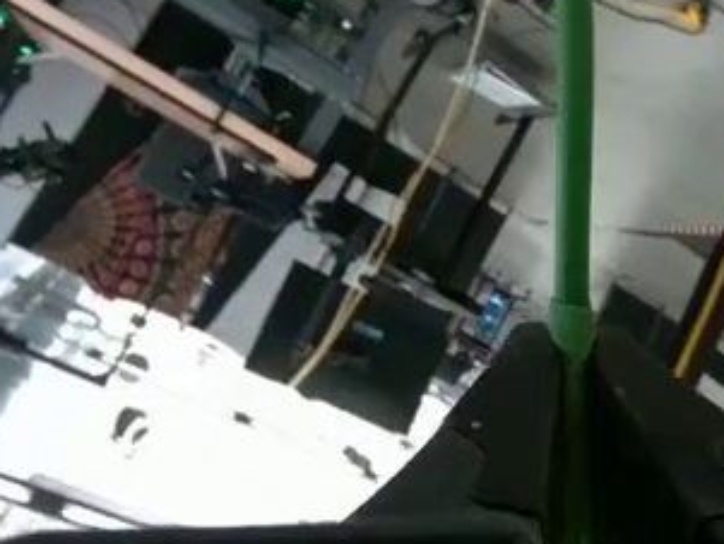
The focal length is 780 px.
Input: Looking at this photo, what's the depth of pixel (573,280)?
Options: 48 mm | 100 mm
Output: 100 mm
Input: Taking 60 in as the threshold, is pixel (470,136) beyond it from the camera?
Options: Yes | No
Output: Yes
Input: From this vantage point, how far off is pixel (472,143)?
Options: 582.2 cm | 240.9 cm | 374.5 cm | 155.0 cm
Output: 374.5 cm
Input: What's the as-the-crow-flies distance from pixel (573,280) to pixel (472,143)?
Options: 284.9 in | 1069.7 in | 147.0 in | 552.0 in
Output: 147.0 in
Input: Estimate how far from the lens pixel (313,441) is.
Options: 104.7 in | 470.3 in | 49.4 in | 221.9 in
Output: 221.9 in
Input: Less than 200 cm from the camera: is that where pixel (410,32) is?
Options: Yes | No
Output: No
